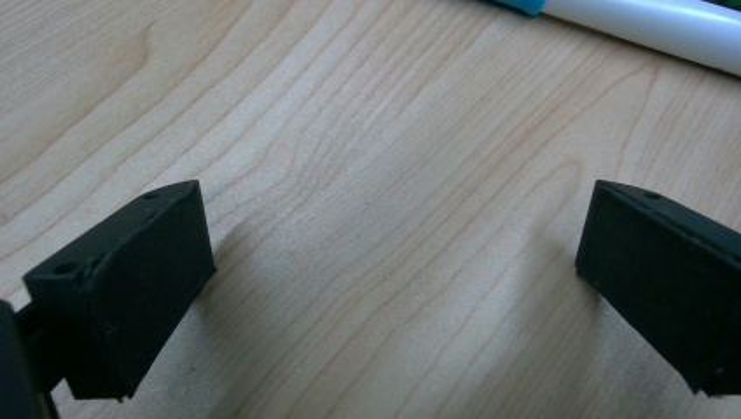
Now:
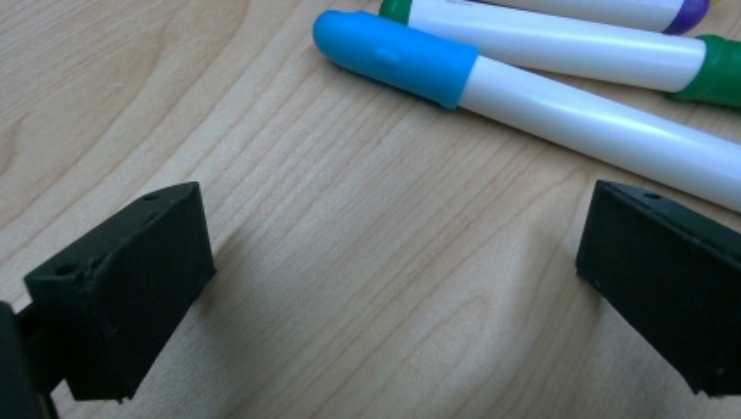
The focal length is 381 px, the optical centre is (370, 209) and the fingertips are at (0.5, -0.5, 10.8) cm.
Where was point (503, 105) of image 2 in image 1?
[585, 6]
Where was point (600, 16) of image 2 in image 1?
out of view
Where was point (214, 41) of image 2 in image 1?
out of view
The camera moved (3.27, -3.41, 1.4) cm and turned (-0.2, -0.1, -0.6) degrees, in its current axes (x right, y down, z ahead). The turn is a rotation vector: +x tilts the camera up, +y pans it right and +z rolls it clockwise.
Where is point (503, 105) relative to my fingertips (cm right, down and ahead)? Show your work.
In image 1: (585, 6)
Lens distortion: small
Without the rotation = (585, 6) rotated by (0.2, 0.1, 0.6) degrees = (588, 6)
Disparity in y = 6 - 105 = -99 px
Pixels from centre = 6 - 209 = -203 px
Depth = (focal length · move down - pixels from centre · move ahead) / disparity = (381 · (-3.41) - (-203) · 1.4) / (-99) = (-1299.21 - (-284.2)) / (-99) = -1015.01 / (-99) = 10.3 cm
Right of the camera = (x - centre x) · depth / focal length = (503 - 370) · 10.3 / 381 = 3.6 cm
Down from the camera = (y - centre y) · depth / focal length = (105 - 209) · 10.3 / 381 = -2.8 cm
Offset = (right, down, depth) - fingertips = (3.6, -2.8, 10.3) - (0.5, -0.5, 10.8) = (3.1, -2.3, -0.5) cm
If I closed now, would that point be between the fingertips? no
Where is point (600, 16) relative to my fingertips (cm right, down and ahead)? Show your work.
In image 1: out of view, so can't triangulate
Depth ≈ 11.8 cm
Right of the camera = (x - centre x) · depth / focal length = (600 - 370) · 11.8 / 381 = 7.1 cm
Down from the camera = (y - centre y) · depth / focal length = (16 - 209) · 11.8 / 381 = -6.0 cm
Offset = (right, down, depth) - fingertips = (7.1, -6.0, 11.8) - (0.5, -0.5, 10.8) = (6.6, -5.5, 1.0) cm
If I closed now, would that point be between the fingertips? no
